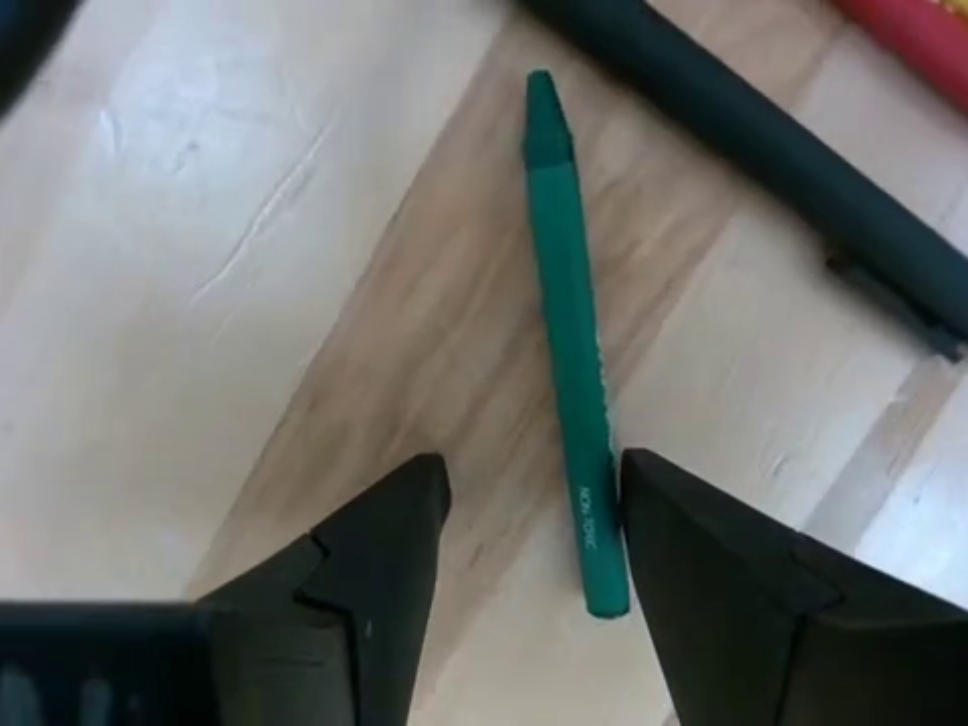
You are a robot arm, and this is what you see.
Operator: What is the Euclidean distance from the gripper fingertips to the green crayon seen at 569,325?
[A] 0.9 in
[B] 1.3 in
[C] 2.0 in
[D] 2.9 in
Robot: B
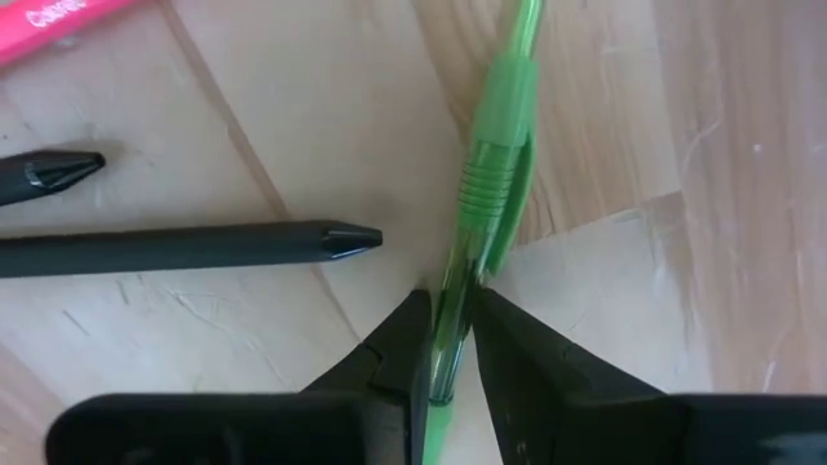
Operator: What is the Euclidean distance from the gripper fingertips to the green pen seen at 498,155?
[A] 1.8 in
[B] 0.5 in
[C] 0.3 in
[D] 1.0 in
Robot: A
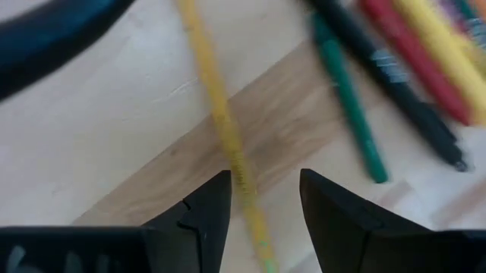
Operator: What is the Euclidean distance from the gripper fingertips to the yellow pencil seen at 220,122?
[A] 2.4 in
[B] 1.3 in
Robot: B
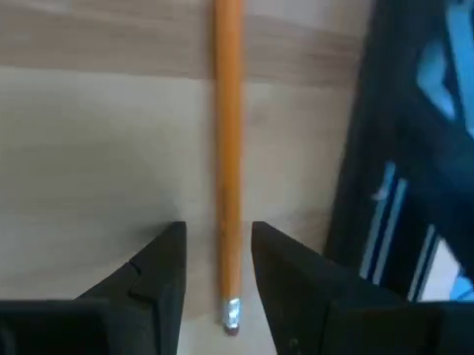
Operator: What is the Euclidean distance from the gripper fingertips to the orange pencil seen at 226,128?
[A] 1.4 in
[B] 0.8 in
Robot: A
